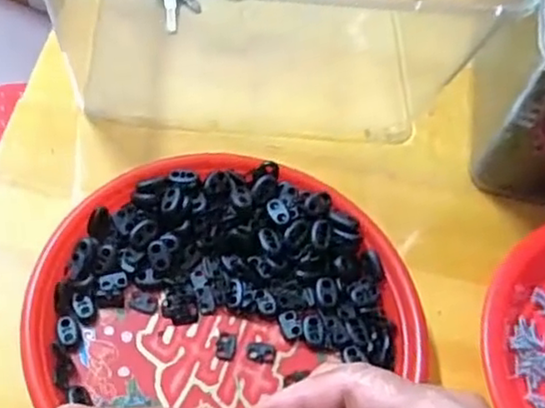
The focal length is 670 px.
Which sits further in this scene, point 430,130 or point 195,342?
point 430,130

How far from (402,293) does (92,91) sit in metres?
0.272

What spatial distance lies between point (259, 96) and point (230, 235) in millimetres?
144

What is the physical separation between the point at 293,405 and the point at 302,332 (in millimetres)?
171

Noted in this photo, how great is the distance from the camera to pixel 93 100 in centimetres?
50.4

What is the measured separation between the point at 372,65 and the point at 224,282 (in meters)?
0.228

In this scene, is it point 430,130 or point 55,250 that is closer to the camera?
point 55,250

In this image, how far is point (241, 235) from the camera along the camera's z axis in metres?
0.439

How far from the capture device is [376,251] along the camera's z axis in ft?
1.467

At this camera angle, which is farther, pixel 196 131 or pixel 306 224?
pixel 196 131

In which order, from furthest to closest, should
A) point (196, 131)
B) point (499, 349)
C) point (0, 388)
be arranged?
point (196, 131), point (499, 349), point (0, 388)

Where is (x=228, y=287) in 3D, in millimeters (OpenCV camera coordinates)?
(-29, 54, 429)

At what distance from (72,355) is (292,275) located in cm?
14.9

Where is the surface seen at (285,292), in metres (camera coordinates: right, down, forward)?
(0.007, 0.058, 0.433)

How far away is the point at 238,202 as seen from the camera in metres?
0.439

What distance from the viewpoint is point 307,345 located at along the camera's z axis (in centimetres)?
42.4

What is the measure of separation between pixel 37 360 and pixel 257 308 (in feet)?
0.464

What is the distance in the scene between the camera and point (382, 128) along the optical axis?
533mm

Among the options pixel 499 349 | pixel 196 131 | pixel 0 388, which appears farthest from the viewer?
pixel 196 131

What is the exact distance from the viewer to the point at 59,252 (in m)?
0.405

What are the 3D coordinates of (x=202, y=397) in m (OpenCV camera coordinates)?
(-0.042, 0.118, 0.397)

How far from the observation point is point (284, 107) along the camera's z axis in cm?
53.1

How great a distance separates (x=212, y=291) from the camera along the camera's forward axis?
0.428 metres
